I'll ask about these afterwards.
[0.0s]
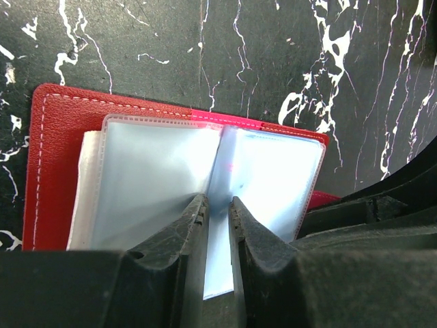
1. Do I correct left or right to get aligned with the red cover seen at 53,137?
Left, that's it.
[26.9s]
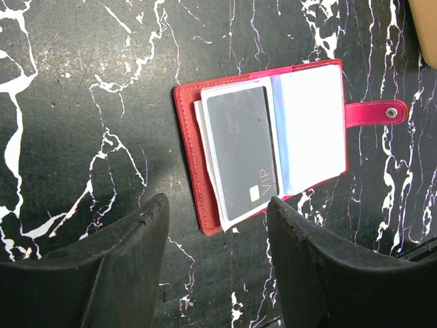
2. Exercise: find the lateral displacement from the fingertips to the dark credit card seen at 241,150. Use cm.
Roughly 1.6 cm to the right.
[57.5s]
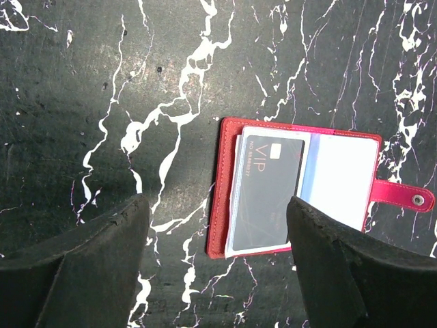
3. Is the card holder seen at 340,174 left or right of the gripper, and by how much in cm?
Close to 10.2 cm to the right.
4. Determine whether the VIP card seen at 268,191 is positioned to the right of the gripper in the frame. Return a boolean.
True
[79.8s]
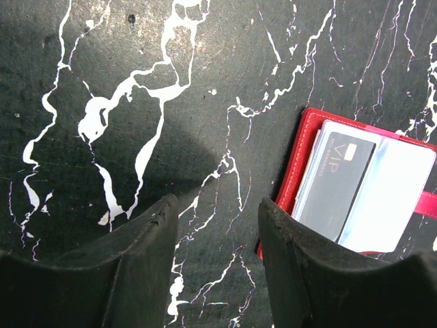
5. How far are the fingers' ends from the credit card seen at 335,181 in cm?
Distance is 9.2 cm.
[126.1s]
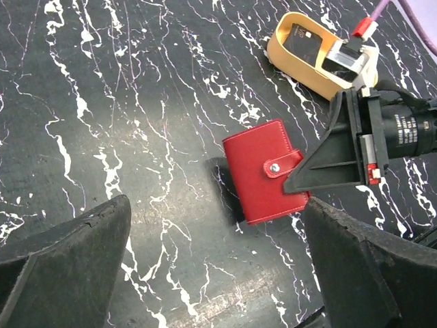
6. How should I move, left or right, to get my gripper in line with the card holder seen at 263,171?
Confirmed: right.
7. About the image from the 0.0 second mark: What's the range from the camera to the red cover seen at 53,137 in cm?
10.1 cm, roughly.
